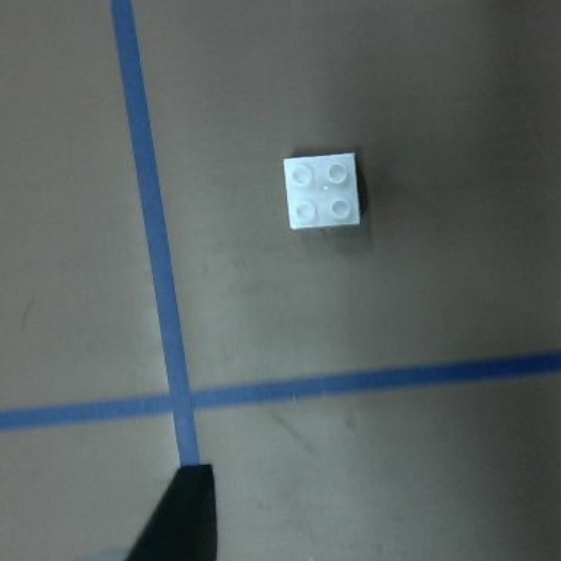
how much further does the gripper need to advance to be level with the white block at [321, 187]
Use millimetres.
144 millimetres
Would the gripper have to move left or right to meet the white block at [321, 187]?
left
